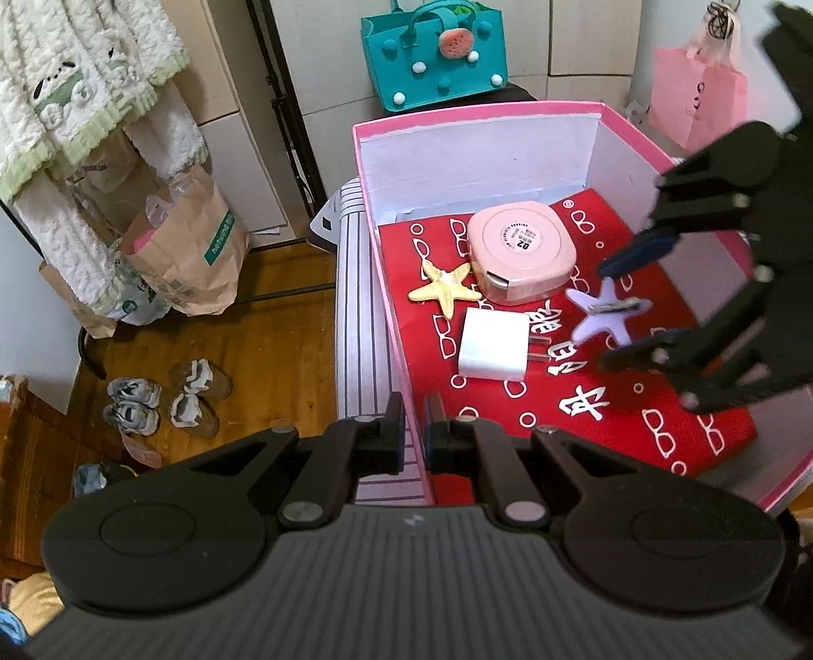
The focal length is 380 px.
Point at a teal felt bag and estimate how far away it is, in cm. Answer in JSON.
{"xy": [435, 56], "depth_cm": 65.0}
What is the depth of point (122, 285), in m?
0.643
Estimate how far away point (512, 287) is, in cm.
23.8
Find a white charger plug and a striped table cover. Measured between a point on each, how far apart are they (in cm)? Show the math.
White charger plug: pixel (493, 345), depth ≈ 22.2 cm
Striped table cover: pixel (356, 305), depth ≈ 28.2 cm
Gap in the image plane ≈ 9.4 cm
Depth gap = 28.2 - 22.2 = 6.0 cm
Total distance = sqrt(gap in the image plane^2 + depth gap^2) = sqrt(9.4^2 + 6.0^2) = 11.2 cm
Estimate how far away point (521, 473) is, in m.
0.070
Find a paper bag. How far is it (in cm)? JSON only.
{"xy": [188, 244], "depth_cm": 80.9}
